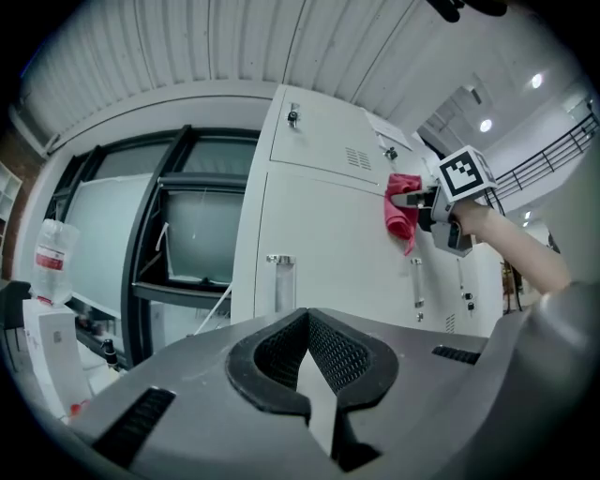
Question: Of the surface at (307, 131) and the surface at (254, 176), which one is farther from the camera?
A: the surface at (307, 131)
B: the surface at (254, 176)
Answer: A

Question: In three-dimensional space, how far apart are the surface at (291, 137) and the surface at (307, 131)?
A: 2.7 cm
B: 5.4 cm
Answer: B

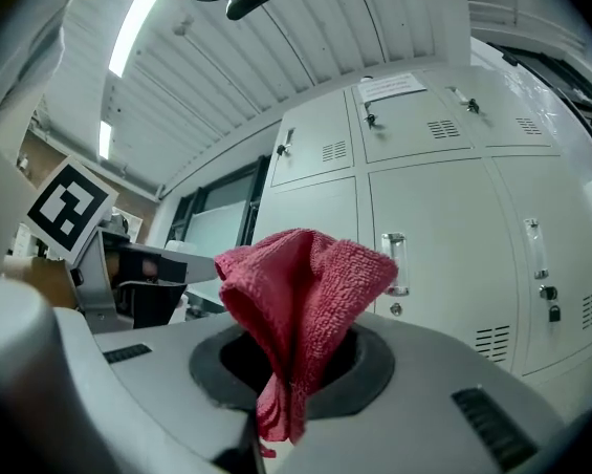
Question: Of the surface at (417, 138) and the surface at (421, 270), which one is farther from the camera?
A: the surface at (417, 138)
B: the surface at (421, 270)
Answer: A

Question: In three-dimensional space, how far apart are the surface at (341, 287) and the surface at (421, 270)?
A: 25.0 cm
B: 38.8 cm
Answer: A

